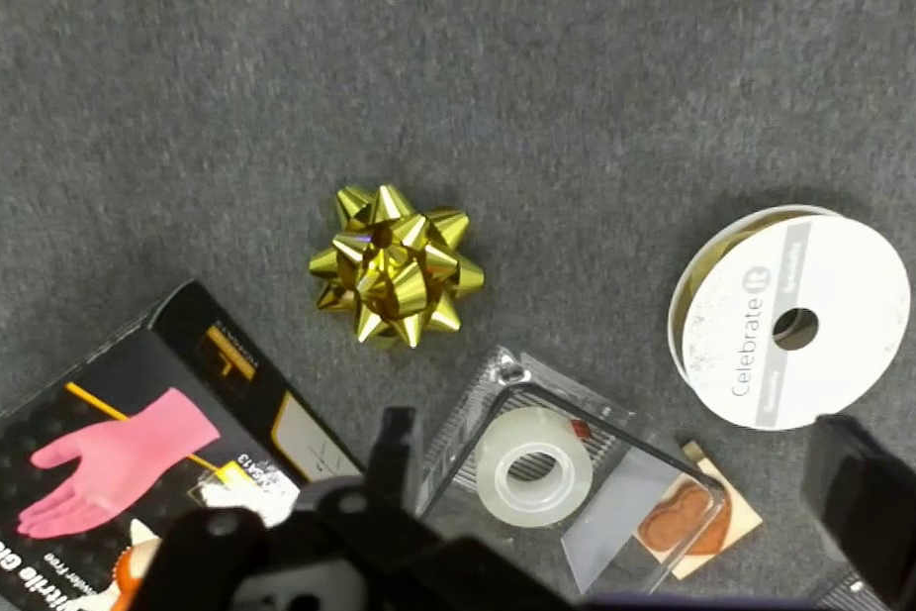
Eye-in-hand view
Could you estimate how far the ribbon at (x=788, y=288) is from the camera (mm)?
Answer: The ribbon at (x=788, y=288) sits about 305mm away.
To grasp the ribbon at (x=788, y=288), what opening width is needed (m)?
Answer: About 0.099m, judging by the image.
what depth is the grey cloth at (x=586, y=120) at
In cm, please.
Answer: Estimated at 29.0cm.
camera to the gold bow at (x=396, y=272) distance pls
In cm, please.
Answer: Roughly 28.4cm from the viewpoint.
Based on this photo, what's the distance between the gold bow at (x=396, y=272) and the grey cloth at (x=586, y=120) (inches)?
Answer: It's about 3.8in.
